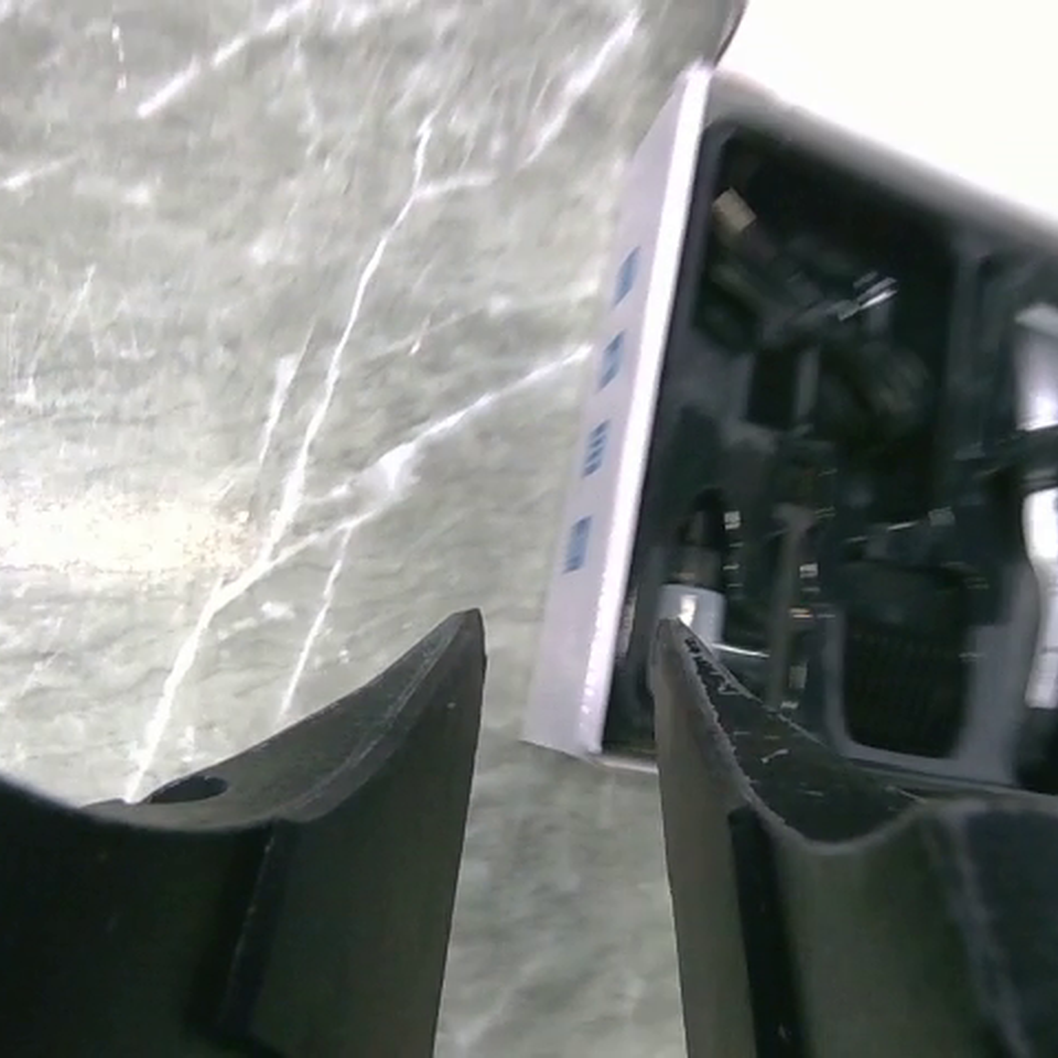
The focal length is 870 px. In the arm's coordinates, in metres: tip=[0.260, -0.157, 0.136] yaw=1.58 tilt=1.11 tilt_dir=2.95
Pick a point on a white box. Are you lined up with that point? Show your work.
White box: pixel (970, 109)
Going straight down, the gripper lands at: (427, 663)
Error right in the picture ≈ 0.161 m
Error up in the picture ≈ 0.190 m
Picture right, in the arm's axes = (cos(yaw), sin(yaw)) = (cos(1.58), sin(1.58)) = (-0.009, 1.000)
Picture up, in the arm's axes = (-sin(yaw), cos(yaw)) = (-1.000, -0.009)
Move = error right × picture right + error up × picture up = 0.161 × (-0.009, 1.000) + 0.190 × (-1.000, -0.009) = (-0.191, 0.159) m
New position = tip + move = (0.260, -0.157) + (-0.191, 0.159) = (0.069, 0.002) m
Distance to move = √((-0.191)² + 0.159²) = 0.249 m
Lined up (within 0.02 m)? 0.249 ≥ 0.02, so no
